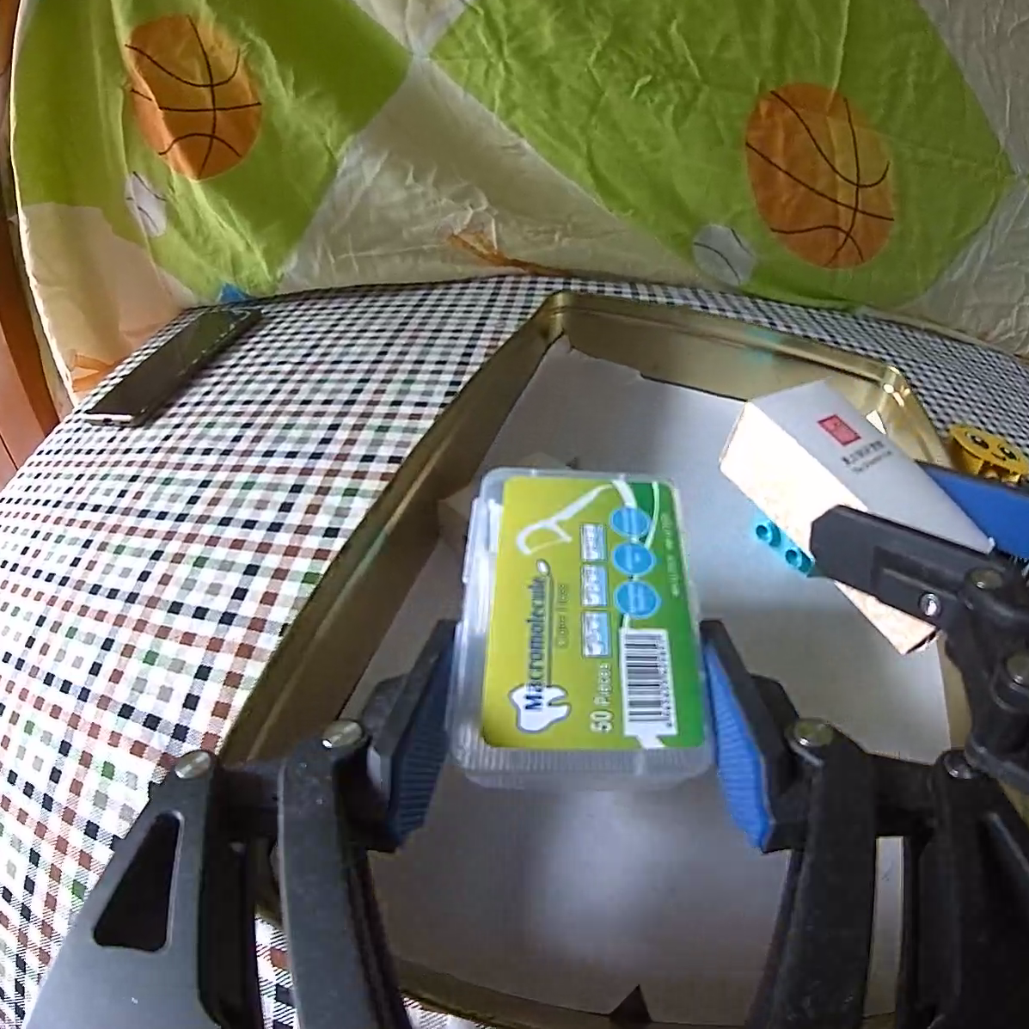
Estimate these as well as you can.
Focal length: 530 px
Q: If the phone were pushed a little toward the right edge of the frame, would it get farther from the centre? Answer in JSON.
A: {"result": "no"}
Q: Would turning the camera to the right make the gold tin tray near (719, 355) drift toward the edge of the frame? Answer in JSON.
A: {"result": "no"}
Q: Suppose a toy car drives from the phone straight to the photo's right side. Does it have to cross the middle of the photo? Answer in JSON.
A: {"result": "yes"}
